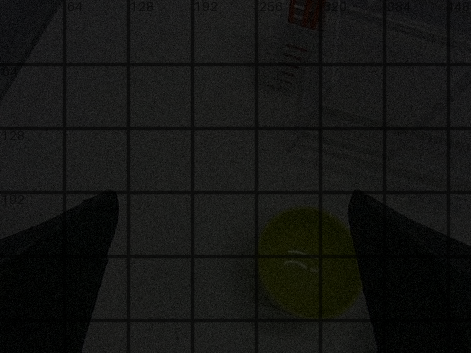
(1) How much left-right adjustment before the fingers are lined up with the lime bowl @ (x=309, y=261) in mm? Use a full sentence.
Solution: The sideways correction needed to align the end effector with the lime bowl @ (x=309, y=261) is 73 mm to the right.
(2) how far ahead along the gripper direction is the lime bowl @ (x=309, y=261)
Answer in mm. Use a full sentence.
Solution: Along where the gripper points, the separation between its tips and the lime bowl @ (x=309, y=261) is 106 mm.
